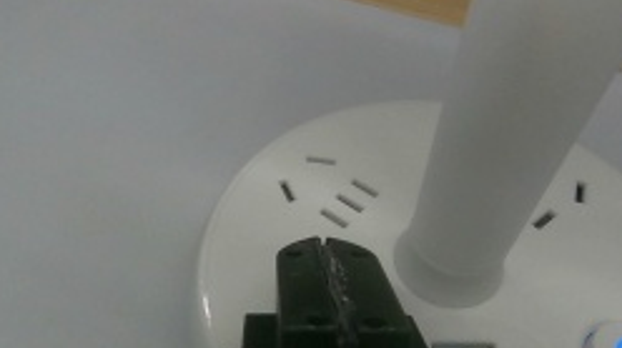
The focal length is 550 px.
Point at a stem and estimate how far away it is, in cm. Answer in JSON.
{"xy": [517, 121], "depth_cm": 7.9}
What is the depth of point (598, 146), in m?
0.187
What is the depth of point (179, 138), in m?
0.193
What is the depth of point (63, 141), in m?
0.193
